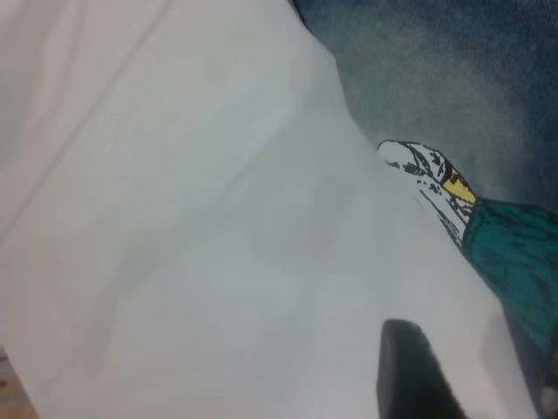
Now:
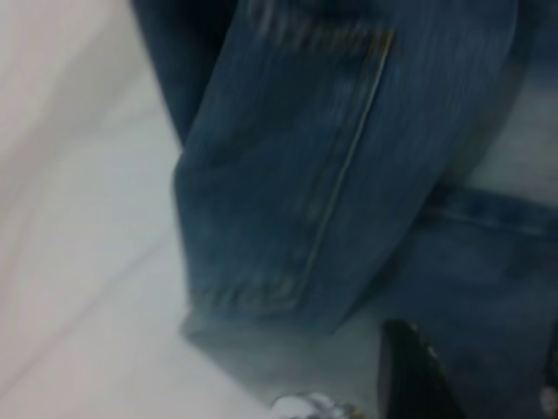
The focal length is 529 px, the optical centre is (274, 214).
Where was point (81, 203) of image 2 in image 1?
[114, 41]
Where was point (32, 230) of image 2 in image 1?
[72, 68]
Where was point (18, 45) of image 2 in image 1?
out of view
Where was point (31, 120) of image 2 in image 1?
out of view
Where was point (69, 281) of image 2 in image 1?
[106, 115]
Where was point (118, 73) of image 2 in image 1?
out of view
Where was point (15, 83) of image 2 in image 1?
out of view
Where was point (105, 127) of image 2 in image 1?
out of view
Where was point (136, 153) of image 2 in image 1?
out of view
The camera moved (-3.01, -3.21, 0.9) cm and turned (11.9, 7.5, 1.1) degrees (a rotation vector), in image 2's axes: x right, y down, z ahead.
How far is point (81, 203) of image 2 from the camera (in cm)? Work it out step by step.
In image 1: (114, 41)
Lens distortion: small
With the camera's turn undone = (114, 41) rotated by (-11.9, -7.5, -1.1) degrees = (42, 155)
Shift in y = 155 - 203 = -48 px
Pixels from centre = 155 - 214 = -59 px
Depth = (focal length * move down - pixels from centre * move ahead) / shift = (529 * (-3.21) - (-59) * 0.9) / (-48) = (-1698.09 - (-53.1)) / (-48) = -1644.99 / (-48) = 34.3 cm
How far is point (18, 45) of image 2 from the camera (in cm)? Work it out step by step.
In image 1: out of view, so can't triangulate
Depth: about 43.0 cm
